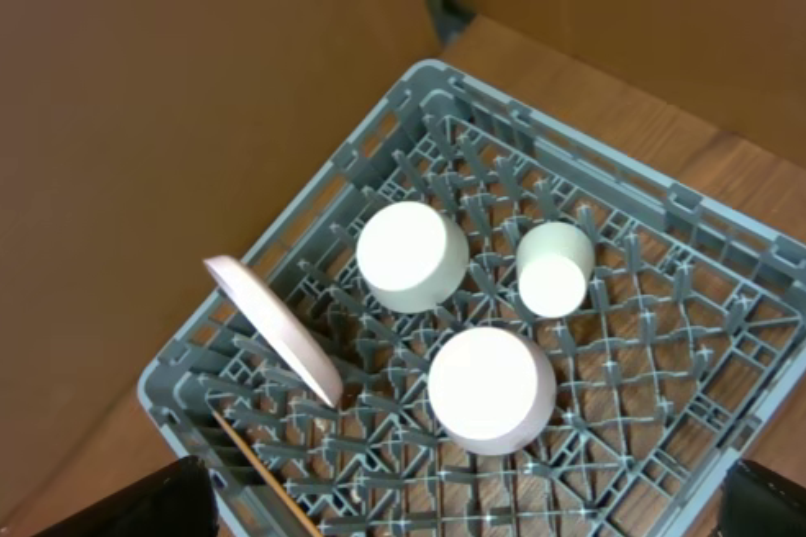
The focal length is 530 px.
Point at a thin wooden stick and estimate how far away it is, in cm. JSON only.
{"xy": [279, 488], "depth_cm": 55.8}
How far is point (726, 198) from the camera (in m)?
0.55
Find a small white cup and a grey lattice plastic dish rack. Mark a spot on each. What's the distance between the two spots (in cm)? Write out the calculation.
Small white cup: at (413, 251), depth ≈ 52.9 cm
Grey lattice plastic dish rack: at (669, 351), depth ≈ 50.4 cm
Difference in the image plane ≈ 26.3 cm
Depth difference = 52.9 - 50.4 = 2.5 cm
Distance = sqrt(difference in the image plane^2 + depth difference^2) = sqrt(26.3^2 + 2.5^2) = 26.4 cm
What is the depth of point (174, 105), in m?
0.54
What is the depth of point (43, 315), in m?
0.56
